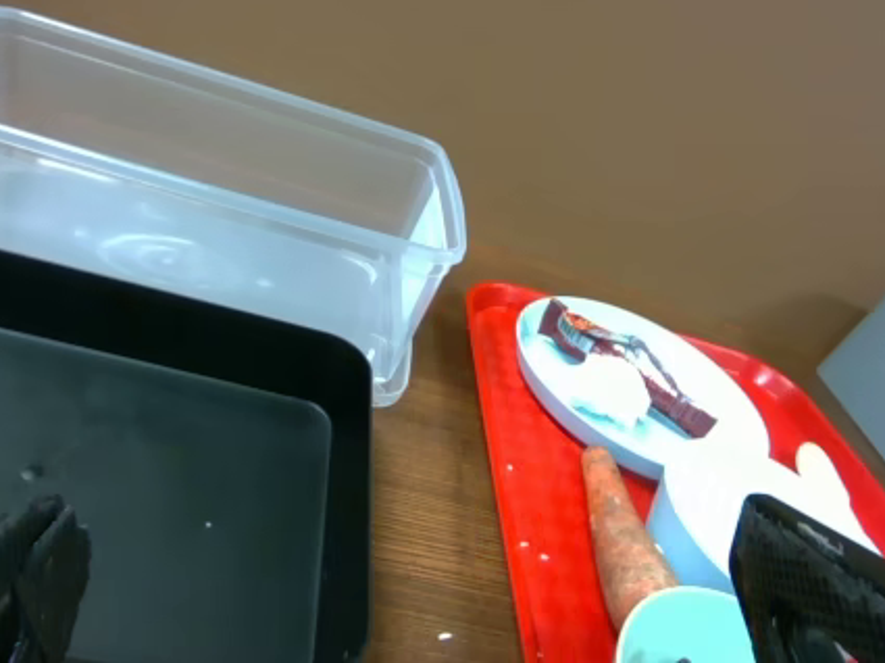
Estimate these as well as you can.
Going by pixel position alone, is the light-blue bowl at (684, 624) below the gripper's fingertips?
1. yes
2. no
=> 1. yes
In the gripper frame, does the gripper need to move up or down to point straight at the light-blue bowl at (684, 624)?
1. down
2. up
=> 1. down
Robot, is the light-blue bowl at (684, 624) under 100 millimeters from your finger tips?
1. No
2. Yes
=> 1. No
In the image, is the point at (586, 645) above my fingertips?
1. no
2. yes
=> 1. no
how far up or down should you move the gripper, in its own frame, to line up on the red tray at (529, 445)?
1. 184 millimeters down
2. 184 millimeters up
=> 1. 184 millimeters down
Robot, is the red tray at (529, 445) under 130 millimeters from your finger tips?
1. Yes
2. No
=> 2. No
